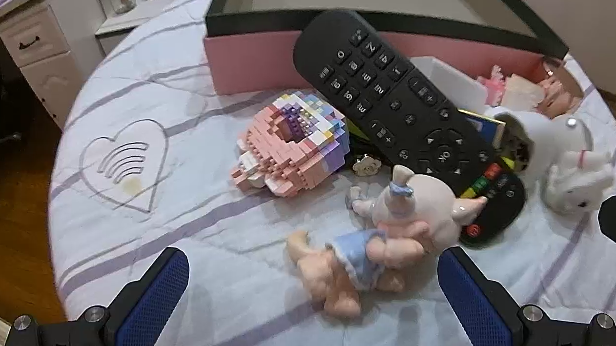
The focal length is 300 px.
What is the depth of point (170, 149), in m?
0.164
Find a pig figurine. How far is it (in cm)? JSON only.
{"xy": [419, 217], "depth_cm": 11.0}
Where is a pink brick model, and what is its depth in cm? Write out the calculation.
Position in the image: (294, 142)
Opposite edges: (238, 187), (336, 111)
Span in pixels = √((336 - 238)² + (187 - 111)²) = 124 px
Physical span ≈ 6.2 cm
Distance = focal length × physical span / span in pixels = 300 × 6.2 / 124 = 15.0 cm
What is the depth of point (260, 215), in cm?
14.4
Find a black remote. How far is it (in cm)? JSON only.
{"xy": [365, 78], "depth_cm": 14.3}
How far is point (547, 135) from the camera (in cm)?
13.6
